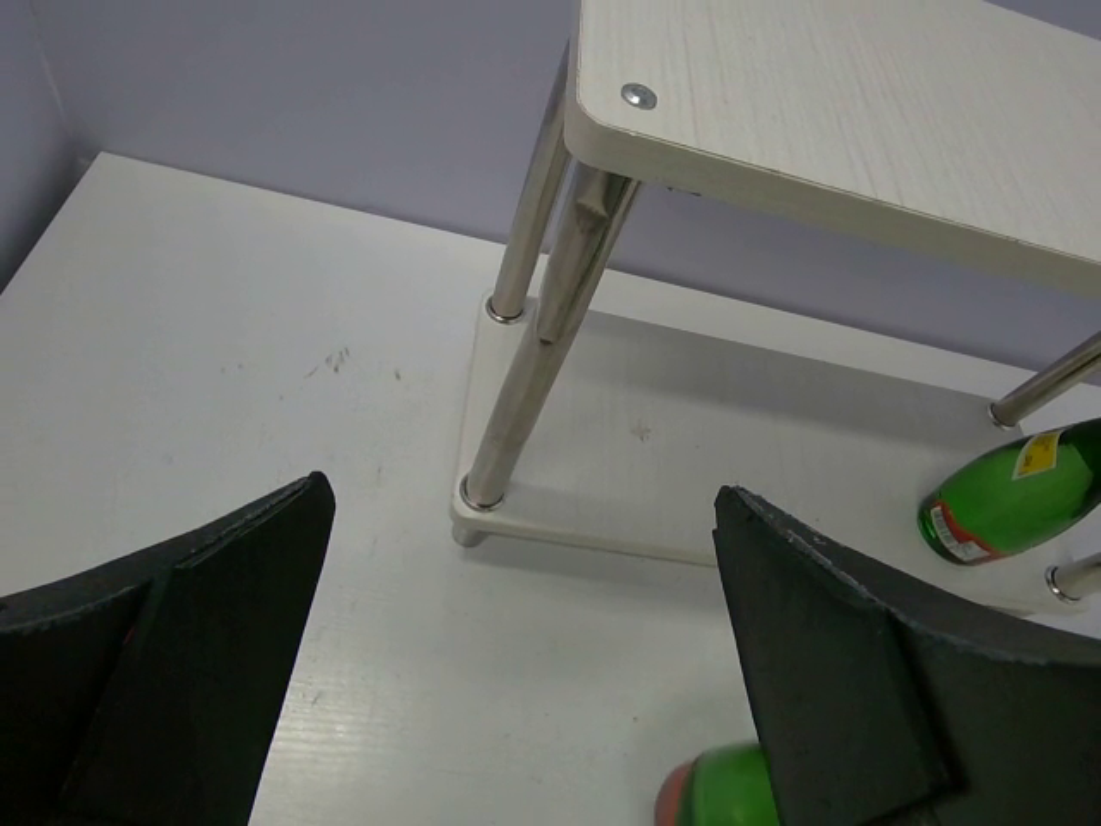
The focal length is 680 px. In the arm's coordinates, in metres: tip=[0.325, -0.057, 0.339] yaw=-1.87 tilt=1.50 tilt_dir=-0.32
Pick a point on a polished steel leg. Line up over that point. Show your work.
Polished steel leg: at (597, 205)
Spot straight below the gripper: (397, 742)
Gap right in the image ≈ 0.024 m
Gap up in the image ≈ 0.122 m
Image right, in the arm's axes = (cos(yaw), sin(yaw)) = (cos(-1.87), sin(-1.87)) = (-0.295, -0.956)
Image up, in the arm's axes = (-sin(yaw), cos(yaw)) = (0.956, -0.295)
Move = gap right * image right + gap up * image up = 0.024 * (-0.295, -0.956) + 0.122 * (0.956, -0.295) = (0.110, -0.059) m
Target = tip + move = (0.325, -0.057) + (0.110, -0.059) = (0.435, -0.116) m
Length of the move = sqrt(0.110^2 + (-0.059)^2) = 0.125 m
Lined up before the move (within 0.02 m)? 0.125 >= 0.02, so no
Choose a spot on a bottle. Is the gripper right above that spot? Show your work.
Bottle: at (1034, 486)
Spot straight below the gripper: (397, 742)
Gap right in the image ≈ 0.377 m
Gap up in the image ≈ 0.146 m
Image right, in the arm's axes = (cos(yaw), sin(yaw)) = (cos(-1.87), sin(-1.87)) = (-0.295, -0.956)
Image up, in the arm's axes = (-sin(yaw), cos(yaw)) = (0.956, -0.295)
Move = gap right * image right + gap up * image up = 0.377 * (-0.295, -0.956) + 0.146 * (0.956, -0.295) = (0.028, -0.403) m
Target = tip + move = (0.325, -0.057) + (0.028, -0.403) = (0.353, -0.460) m
Length of the move = sqrt(0.028^2 + (-0.403)^2) = 0.404 m
Lined up (within 0.02 m)? 0.404 >= 0.02, so no
